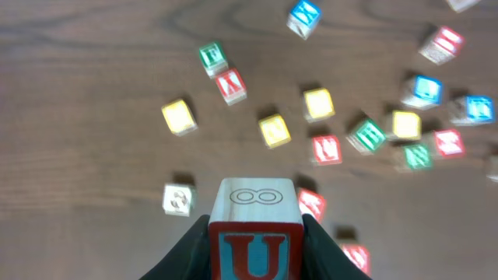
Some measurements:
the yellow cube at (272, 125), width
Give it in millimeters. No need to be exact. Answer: 31 mm
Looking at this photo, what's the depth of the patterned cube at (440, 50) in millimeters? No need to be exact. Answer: 336 mm
